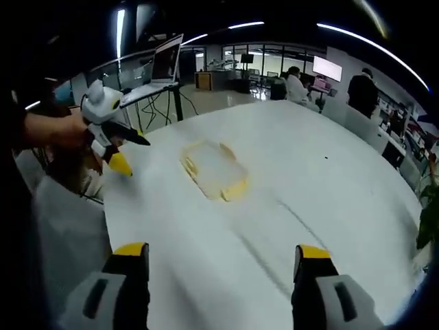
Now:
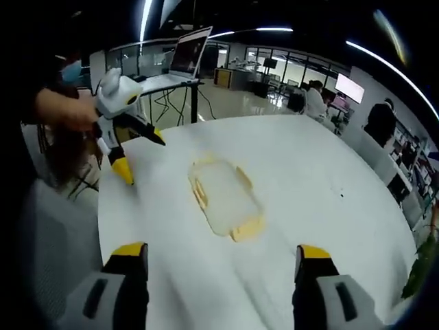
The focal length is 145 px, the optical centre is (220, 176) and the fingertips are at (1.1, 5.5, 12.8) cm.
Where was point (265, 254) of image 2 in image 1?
[255, 208]
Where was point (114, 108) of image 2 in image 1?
[102, 113]
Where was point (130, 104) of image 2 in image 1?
[116, 108]
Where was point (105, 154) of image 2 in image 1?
[101, 156]
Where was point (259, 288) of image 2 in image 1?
[255, 238]
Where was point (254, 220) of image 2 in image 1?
[240, 181]
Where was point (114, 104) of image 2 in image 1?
[102, 109]
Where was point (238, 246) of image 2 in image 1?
[229, 204]
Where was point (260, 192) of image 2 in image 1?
[244, 161]
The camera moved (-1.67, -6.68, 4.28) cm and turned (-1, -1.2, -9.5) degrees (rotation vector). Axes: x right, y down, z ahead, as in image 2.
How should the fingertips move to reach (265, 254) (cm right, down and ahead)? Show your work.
In image 1: (255, 208)
Lens distortion: too large to triangulate
Depth ≈ 21.0 cm
Right of the camera ≈ 7.5 cm
Down from the camera ≈ 13.1 cm
Offset = (right, down, depth) - fingertips = (7.5, 13.1, 21.0) - (1.1, 5.5, 12.8) = (6.4, 7.6, 8.2) cm
Between the fingers? no
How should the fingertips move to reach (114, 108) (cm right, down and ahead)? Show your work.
In image 1: (102, 113)
Lens distortion: too large to triangulate
Depth ≈ 17.7 cm
Right of the camera ≈ -17.9 cm
Down from the camera ≈ -11.4 cm
Offset = (right, down, depth) - fingertips = (-17.9, -11.4, 17.7) - (1.1, 5.5, 12.8) = (-19.0, -16.9, 4.9) cm
Between the fingers? no
